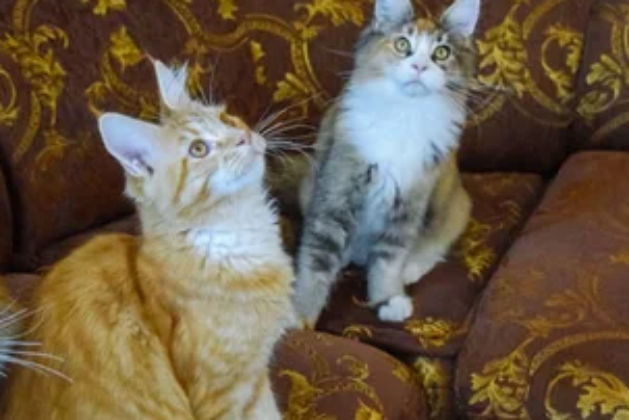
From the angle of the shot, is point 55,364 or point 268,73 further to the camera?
point 268,73

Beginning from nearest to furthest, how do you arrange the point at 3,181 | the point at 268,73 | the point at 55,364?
the point at 55,364, the point at 3,181, the point at 268,73

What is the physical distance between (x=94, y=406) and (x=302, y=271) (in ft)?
2.19

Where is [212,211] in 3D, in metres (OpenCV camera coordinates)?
(-0.12, 0.00, 1.45)

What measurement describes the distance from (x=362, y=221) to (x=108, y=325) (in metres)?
0.74

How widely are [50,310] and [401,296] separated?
0.71m

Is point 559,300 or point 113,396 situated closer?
point 113,396

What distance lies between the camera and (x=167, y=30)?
2.09 meters

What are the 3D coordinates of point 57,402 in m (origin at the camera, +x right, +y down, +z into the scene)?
(-0.28, 0.21, 1.31)

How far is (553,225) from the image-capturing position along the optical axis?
2059 mm

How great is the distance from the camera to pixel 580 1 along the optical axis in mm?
2338

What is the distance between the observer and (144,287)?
4.64 ft

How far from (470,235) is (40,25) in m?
0.80

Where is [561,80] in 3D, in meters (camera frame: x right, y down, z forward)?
(0.45, -0.24, 2.31)

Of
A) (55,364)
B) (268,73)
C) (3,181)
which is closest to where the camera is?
(55,364)

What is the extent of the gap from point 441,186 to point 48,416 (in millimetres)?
947

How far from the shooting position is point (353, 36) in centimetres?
230

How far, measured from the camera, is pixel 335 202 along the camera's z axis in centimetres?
201

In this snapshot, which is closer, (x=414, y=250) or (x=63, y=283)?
(x=63, y=283)

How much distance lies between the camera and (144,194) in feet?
4.72

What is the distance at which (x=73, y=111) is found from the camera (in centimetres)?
192

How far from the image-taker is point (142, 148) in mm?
1416

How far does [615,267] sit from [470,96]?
0.49 metres
